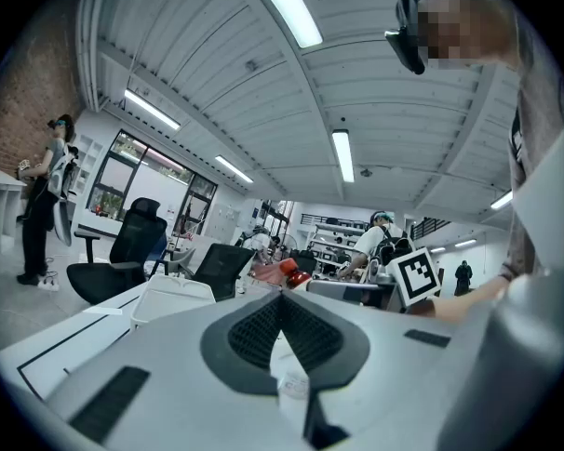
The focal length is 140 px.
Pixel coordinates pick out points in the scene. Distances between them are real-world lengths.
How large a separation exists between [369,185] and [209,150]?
389.6cm

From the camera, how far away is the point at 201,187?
3.89 m

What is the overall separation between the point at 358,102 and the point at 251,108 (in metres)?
1.46

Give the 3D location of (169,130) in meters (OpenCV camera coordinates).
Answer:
(-2.626, -2.229, 2.369)

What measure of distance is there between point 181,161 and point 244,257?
3.77 metres

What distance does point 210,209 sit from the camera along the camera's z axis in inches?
159.96

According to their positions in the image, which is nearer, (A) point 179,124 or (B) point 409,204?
(A) point 179,124

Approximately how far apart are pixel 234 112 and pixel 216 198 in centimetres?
277.3

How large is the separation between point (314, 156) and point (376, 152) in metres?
1.10

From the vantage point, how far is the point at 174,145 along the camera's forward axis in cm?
285.9

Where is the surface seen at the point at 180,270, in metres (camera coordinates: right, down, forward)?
(-0.959, 0.428, 1.124)

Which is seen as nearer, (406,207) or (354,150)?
(354,150)

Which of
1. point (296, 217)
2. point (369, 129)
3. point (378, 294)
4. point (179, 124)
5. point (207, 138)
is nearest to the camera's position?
point (378, 294)

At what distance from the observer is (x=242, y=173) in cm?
314.1

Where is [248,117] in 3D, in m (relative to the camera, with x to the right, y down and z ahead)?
(-0.535, -1.725, 1.876)

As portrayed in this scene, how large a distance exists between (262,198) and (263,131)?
2.27m

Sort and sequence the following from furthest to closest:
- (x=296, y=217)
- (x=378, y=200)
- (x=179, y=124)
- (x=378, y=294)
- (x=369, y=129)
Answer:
(x=296, y=217) > (x=378, y=200) > (x=179, y=124) > (x=369, y=129) > (x=378, y=294)

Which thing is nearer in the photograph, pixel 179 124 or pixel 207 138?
pixel 179 124

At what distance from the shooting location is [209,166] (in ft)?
12.56

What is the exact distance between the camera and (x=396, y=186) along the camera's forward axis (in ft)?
8.10

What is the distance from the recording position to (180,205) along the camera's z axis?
3.46 m

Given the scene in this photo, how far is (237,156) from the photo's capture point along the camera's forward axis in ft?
8.94

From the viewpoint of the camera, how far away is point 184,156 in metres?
3.16
